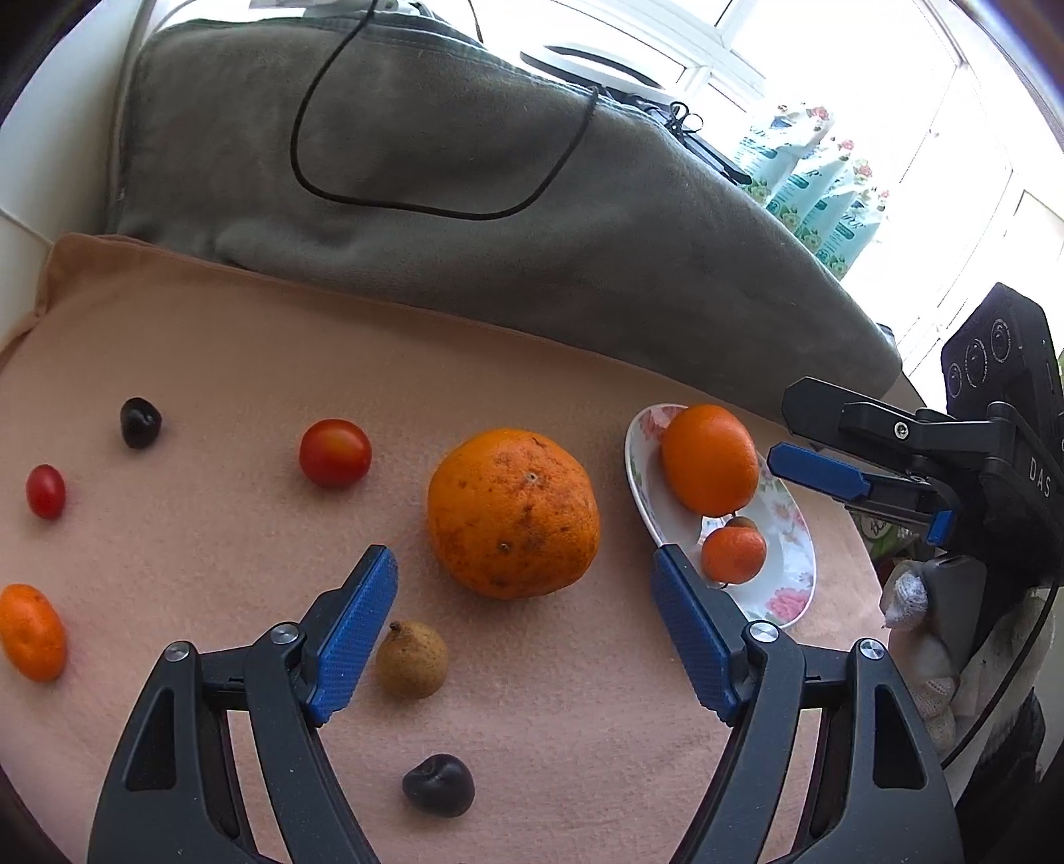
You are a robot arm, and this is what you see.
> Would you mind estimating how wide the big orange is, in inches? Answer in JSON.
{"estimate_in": 2.7}
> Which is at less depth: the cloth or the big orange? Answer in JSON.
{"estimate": "big orange"}
